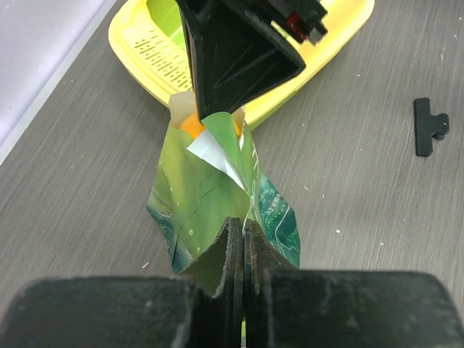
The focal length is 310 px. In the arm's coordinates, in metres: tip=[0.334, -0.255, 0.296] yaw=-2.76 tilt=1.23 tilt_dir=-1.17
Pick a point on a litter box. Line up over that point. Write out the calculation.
Litter box: at (145, 30)
Spot straight below the gripper: (252, 274)
Offset right in the picture ≈ -0.147 m
Offset up in the picture ≈ 0.322 m
Picture right, in the arm's axes = (cos(yaw), sin(yaw)) = (cos(-2.76), sin(-2.76)) = (-0.928, -0.372)
Picture up, in the arm's axes = (-sin(yaw), cos(yaw)) = (0.372, -0.928)
Move = offset right · picture right + offset up · picture up = -0.147 · (-0.928, -0.372) + 0.322 · (0.372, -0.928) = (0.256, -0.244) m
Goal = tip + move = (0.334, -0.255) + (0.256, -0.244) = (0.590, -0.499) m
Length of the move = √(0.256² + (-0.244)²) = 0.354 m
Already lined up (within 0.02 m)? 0.354 ≥ 0.02, so no
